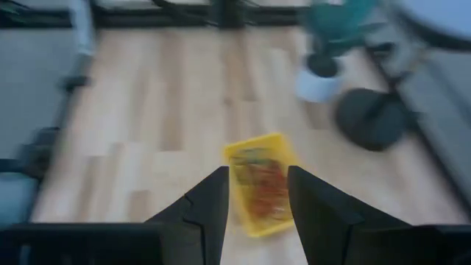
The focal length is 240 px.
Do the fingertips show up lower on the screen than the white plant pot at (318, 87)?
yes
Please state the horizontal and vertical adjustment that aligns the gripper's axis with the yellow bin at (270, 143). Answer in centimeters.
right 4.9 cm and down 11.2 cm
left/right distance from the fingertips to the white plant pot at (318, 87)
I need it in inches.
right 6.4 in
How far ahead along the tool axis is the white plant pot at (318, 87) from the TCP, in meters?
0.416 m
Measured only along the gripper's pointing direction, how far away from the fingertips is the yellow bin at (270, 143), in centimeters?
30.4 cm
